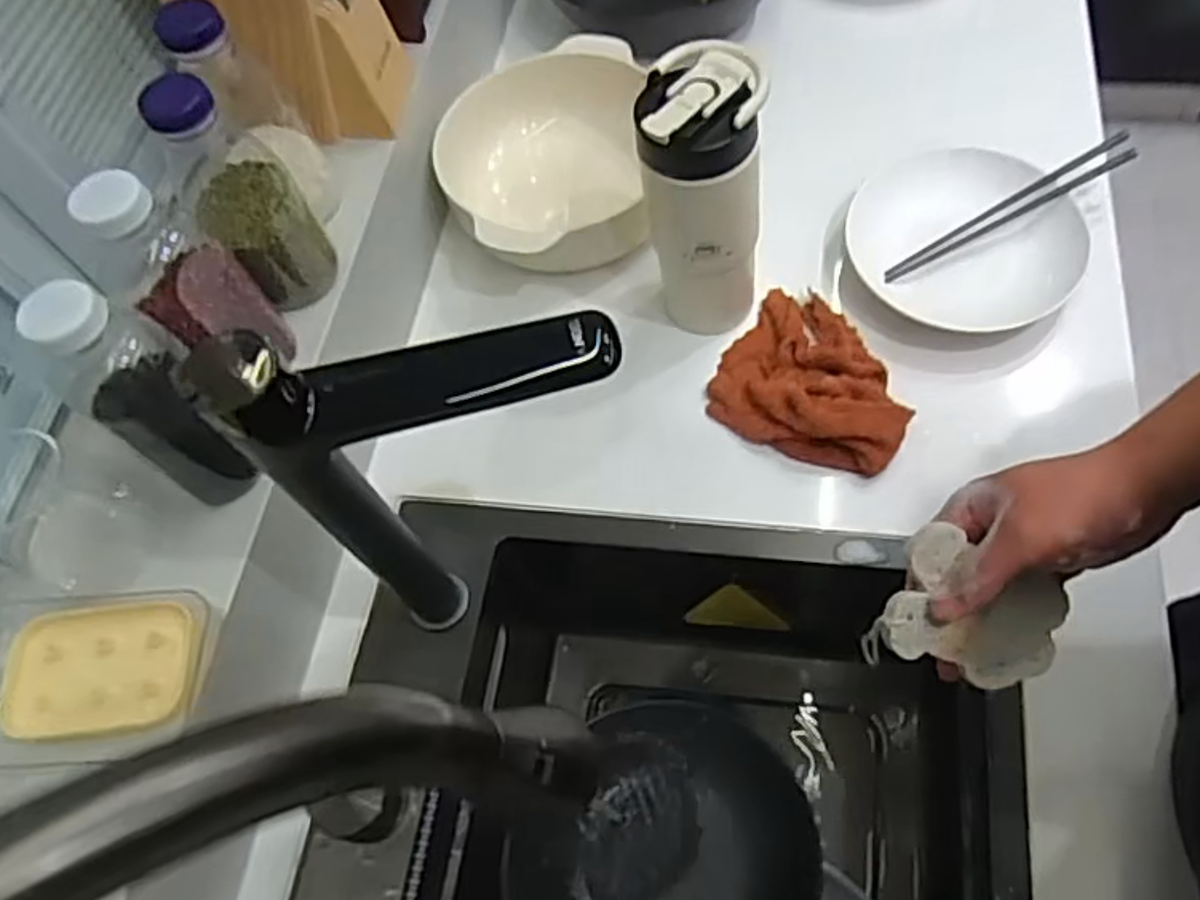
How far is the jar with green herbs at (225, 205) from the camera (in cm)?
59.1
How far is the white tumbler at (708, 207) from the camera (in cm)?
67.5
